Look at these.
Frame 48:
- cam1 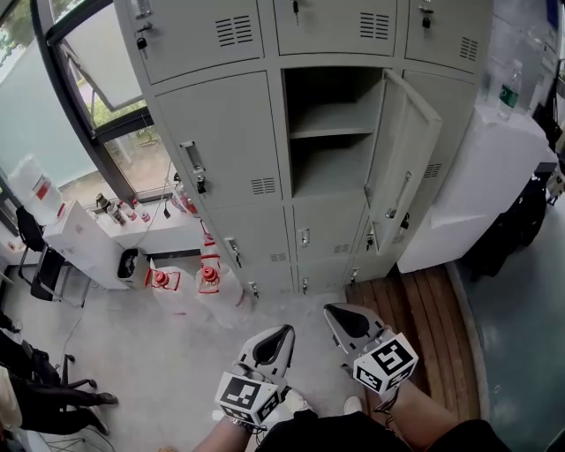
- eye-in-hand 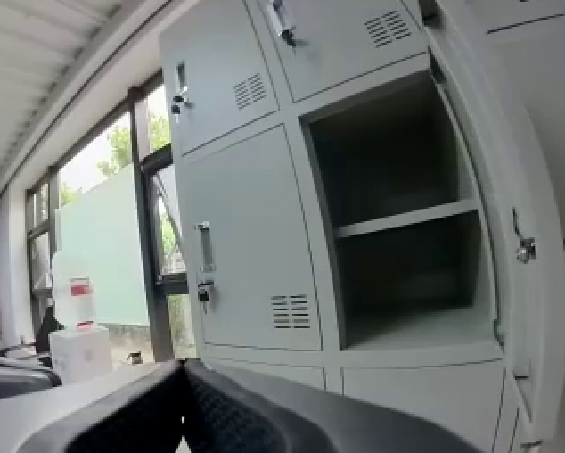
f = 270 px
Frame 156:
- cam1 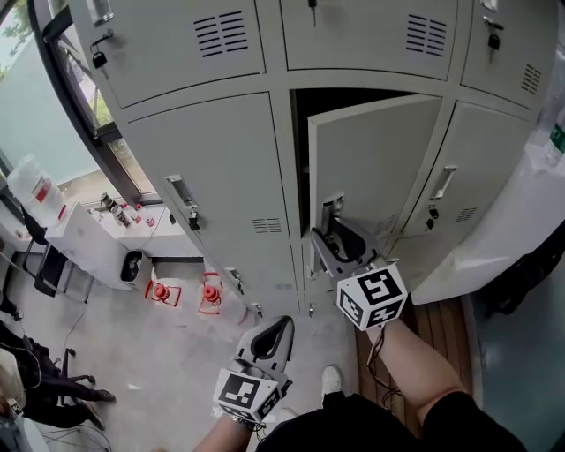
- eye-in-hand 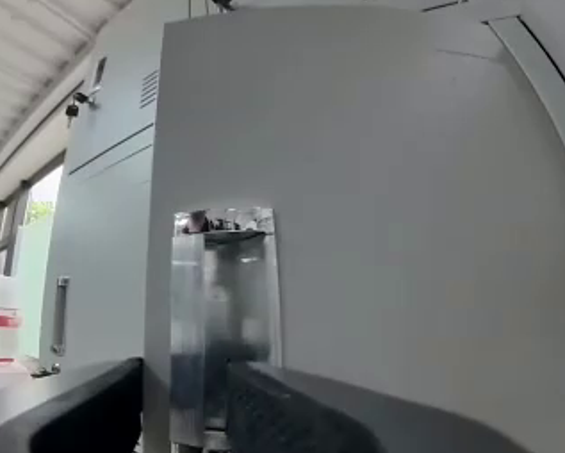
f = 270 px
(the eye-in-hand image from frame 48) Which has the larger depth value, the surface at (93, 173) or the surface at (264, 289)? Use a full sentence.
Depth comparison of the surface at (93, 173) and the surface at (264, 289): the farther is the surface at (93, 173).
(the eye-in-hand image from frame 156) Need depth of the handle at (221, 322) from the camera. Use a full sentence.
In camera coordinates, the handle at (221, 322) has a depth of 0.10 meters.
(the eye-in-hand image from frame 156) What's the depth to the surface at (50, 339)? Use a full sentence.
Along the camera's viewing axis, the surface at (50, 339) is 0.26 meters out.
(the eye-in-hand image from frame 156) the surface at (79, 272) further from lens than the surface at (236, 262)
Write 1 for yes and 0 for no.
1
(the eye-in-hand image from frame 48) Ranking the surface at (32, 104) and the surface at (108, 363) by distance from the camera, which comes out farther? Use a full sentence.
Measured from the camera, the farther of the surface at (32, 104) and the surface at (108, 363) is the surface at (32, 104).
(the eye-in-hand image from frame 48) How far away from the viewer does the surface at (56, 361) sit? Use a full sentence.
The range from the camera to the surface at (56, 361) is 1.09 meters.
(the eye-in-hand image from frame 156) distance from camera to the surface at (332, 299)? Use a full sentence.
Measured from the camera, the surface at (332, 299) is 0.11 meters away.
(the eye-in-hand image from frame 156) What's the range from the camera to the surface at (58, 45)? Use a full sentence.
The camera sees the surface at (58, 45) at a depth of 1.17 meters.
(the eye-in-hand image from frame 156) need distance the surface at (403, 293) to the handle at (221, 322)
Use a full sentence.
The Euclidean distance from the surface at (403, 293) to the handle at (221, 322) measures 0.08 meters.
